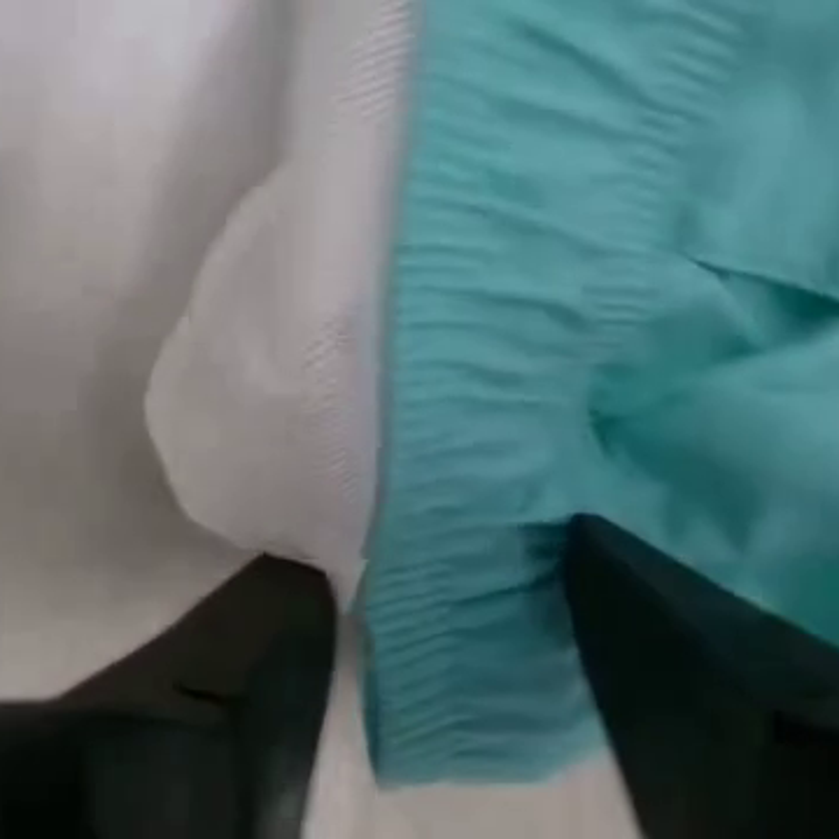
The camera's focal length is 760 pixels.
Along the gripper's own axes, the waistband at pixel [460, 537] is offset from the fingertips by 0.0 cm to the right, 0.7 cm up and 0.8 cm back.
